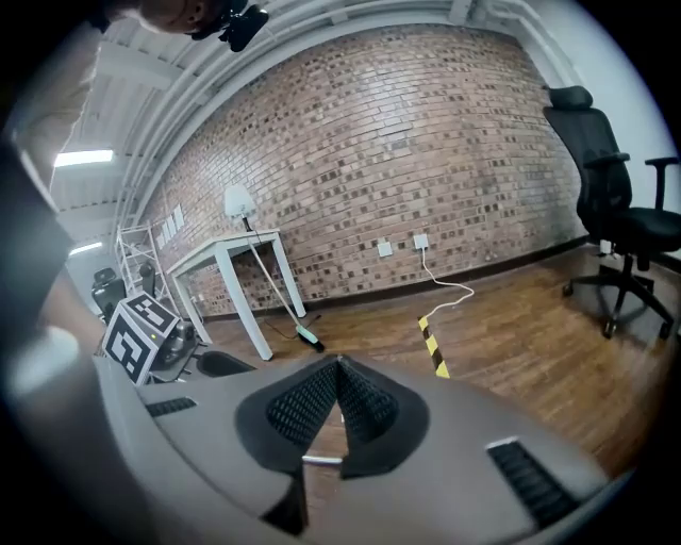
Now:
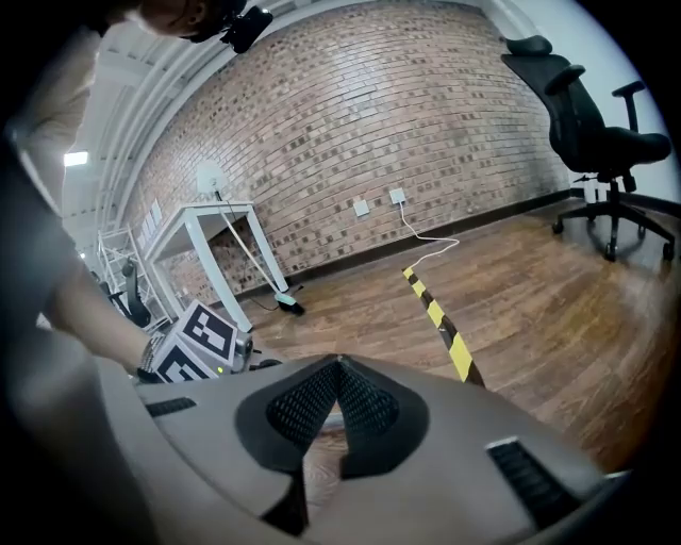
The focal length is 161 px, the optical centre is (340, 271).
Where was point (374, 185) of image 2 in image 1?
[399, 229]
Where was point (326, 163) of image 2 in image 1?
[355, 201]
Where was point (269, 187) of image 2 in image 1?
[297, 217]
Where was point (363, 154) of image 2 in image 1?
[392, 197]
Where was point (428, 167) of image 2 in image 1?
[454, 215]
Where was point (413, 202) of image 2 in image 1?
[435, 248]
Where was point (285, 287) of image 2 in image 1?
[303, 313]
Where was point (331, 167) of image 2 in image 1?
[360, 206]
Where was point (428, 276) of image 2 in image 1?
[441, 331]
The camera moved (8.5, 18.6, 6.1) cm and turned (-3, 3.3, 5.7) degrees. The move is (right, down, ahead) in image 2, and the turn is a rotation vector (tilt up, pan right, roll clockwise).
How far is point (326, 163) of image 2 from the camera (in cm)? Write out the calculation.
Match in image 1: (355, 201)
Lens distortion: too large to triangulate
Depth by eye ≈ 95.0 cm
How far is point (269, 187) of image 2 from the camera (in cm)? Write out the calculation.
Match in image 1: (297, 217)
Lens distortion: too large to triangulate
Depth by eye ≈ 105.2 cm
